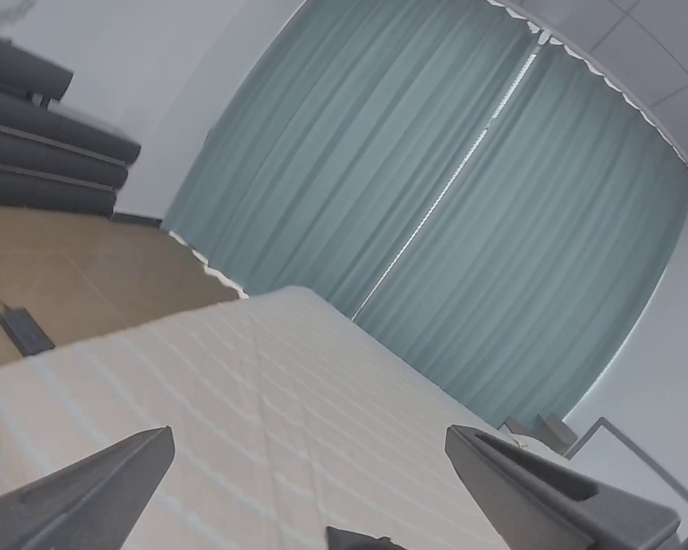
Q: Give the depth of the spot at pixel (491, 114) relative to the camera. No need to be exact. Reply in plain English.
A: I'd say 1.7 m.
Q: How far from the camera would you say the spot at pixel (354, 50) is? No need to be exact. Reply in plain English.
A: 1.8 m.
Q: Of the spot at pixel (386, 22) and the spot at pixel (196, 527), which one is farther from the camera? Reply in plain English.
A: The spot at pixel (386, 22) lies farther out.
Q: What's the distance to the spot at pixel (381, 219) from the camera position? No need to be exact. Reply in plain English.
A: About 1.8 m from the camera.
